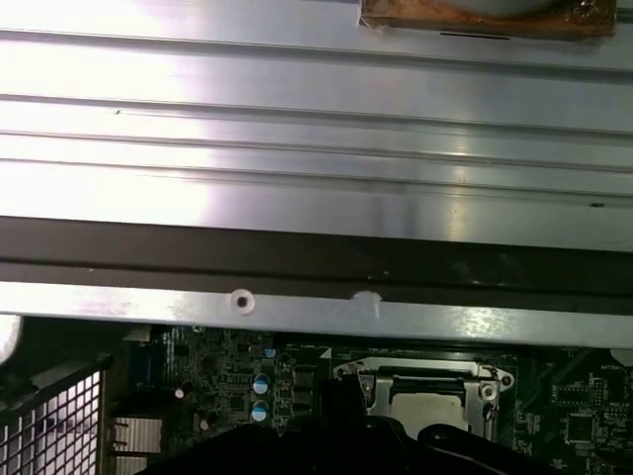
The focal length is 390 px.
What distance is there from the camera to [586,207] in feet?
0.827

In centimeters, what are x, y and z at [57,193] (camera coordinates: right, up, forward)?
(-16.4, 3.1, 24.8)

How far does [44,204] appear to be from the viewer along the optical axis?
0.248 metres

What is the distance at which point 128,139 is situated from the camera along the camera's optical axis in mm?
248

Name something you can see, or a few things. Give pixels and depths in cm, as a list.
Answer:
- chip [426,405]: 21.3 cm

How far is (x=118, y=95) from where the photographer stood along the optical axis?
24.5cm

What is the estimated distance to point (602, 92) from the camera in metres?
0.249

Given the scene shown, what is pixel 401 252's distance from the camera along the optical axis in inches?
2.82

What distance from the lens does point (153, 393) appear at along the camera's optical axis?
0.215 metres

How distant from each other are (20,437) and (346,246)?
139mm

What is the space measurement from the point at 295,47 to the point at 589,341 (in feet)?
0.757

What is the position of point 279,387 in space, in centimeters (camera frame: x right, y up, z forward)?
(-2.0, -8.2, 22.0)

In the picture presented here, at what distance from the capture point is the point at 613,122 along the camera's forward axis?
0.250 m

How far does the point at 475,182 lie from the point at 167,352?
8.40 inches

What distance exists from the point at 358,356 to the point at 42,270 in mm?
177

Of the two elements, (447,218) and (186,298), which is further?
(447,218)

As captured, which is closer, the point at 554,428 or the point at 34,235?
the point at 34,235

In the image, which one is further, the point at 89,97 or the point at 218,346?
the point at 89,97
